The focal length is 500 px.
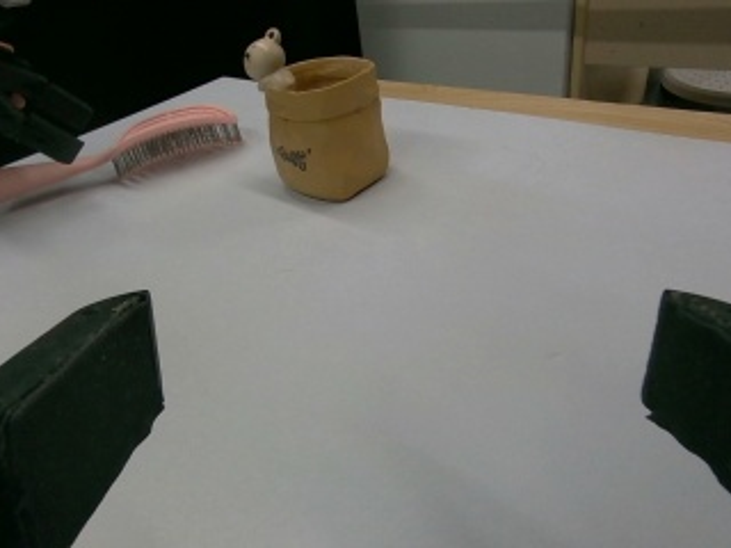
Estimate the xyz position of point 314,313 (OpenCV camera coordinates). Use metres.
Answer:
(-0.026, 0.020, 0.250)

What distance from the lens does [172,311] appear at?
0.271 m

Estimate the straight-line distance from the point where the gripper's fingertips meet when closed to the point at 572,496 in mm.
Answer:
97

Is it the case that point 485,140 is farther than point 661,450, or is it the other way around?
point 485,140

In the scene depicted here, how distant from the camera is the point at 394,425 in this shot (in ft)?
0.621

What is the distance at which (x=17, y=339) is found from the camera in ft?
0.898

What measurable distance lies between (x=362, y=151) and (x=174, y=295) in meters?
0.147

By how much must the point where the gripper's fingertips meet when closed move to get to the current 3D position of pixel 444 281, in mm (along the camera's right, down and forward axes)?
(33, -2, 140)

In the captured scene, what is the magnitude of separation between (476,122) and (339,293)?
231mm

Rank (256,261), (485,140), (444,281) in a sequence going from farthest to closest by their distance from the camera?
(485,140), (256,261), (444,281)

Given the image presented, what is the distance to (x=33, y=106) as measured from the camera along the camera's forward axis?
0.410m

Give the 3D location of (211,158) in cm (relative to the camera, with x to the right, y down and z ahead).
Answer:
(-14.1, -10.5, 44.9)

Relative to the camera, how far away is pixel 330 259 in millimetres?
287

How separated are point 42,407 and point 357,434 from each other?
0.460ft

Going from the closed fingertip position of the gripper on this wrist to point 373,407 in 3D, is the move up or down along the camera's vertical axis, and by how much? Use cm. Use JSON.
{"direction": "down", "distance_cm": 4.7}

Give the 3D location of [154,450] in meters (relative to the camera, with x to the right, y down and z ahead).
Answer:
(-0.085, 0.072, 0.198)

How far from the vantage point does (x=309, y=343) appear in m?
0.233

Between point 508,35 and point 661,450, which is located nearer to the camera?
point 661,450

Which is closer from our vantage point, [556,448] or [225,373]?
[556,448]

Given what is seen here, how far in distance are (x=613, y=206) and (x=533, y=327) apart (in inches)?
4.32

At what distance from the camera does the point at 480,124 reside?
1.330 ft

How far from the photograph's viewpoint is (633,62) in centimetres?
130.0

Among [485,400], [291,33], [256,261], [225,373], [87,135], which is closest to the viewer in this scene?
[485,400]

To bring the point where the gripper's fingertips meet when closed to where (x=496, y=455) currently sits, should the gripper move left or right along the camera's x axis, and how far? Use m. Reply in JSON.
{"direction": "right", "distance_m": 0.039}

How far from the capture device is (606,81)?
1520mm

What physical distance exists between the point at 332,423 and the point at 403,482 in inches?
1.49
